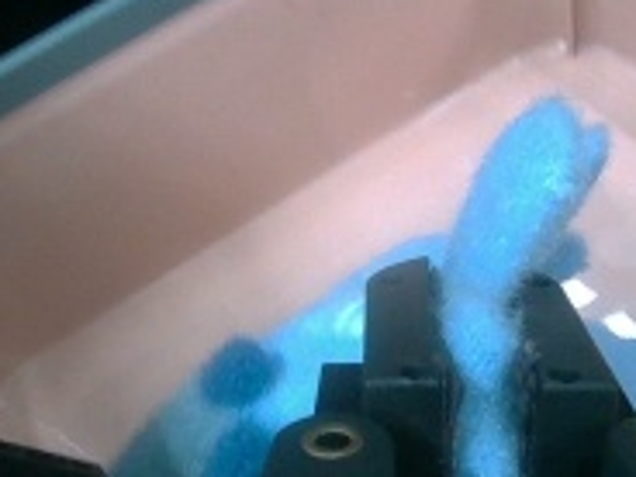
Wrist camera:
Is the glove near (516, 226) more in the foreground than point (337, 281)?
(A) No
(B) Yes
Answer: B
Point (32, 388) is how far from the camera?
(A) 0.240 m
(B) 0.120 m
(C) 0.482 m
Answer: A
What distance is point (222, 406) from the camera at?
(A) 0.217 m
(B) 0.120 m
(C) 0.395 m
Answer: A
